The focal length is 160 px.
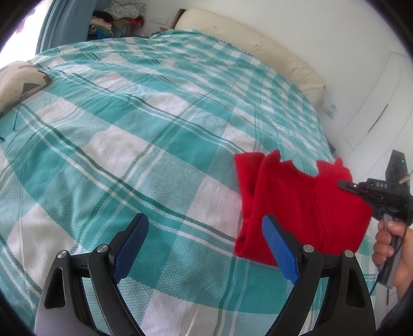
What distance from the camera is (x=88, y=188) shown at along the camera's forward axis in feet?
0.48

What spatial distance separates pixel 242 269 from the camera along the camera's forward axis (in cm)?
16.6

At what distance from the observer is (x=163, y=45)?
0.86 m

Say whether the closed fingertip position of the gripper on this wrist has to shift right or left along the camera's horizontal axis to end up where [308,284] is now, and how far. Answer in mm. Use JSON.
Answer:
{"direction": "right", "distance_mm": 43}

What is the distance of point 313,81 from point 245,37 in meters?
0.78

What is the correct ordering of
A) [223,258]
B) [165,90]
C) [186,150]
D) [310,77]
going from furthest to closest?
[310,77] → [165,90] → [186,150] → [223,258]

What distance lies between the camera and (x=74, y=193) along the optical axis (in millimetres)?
134

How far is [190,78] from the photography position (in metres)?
0.51

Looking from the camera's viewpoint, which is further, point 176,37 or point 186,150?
point 176,37

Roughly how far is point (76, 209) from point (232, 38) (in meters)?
1.59

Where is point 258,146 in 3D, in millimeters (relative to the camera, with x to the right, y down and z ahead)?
(122, -57, 346)

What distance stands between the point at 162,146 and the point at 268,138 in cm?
30.0

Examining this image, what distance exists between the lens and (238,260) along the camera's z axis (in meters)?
0.17

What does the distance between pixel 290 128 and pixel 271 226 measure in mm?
699

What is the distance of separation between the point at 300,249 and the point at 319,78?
1.80m

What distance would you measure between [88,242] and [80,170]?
0.300 ft

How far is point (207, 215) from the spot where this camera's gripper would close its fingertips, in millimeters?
71

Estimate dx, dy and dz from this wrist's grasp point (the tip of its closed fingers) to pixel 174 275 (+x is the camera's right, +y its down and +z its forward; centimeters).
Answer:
(-3.0, 6.8, 0.1)

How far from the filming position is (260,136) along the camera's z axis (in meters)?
0.39

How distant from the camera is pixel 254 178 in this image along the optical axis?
0.827ft

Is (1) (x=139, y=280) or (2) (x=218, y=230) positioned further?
(2) (x=218, y=230)

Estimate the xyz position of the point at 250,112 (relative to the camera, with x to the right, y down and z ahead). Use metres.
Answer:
(0.159, -0.204, 0.507)

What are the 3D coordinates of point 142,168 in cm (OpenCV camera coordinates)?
(-8.1, -0.4, 19.7)

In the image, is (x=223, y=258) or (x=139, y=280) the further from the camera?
(x=223, y=258)

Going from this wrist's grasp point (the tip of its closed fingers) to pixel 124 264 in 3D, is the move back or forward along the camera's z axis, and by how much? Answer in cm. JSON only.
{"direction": "back", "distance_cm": 6.5}

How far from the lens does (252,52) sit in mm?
1082

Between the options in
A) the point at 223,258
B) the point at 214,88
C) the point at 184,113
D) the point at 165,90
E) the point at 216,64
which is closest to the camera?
the point at 223,258
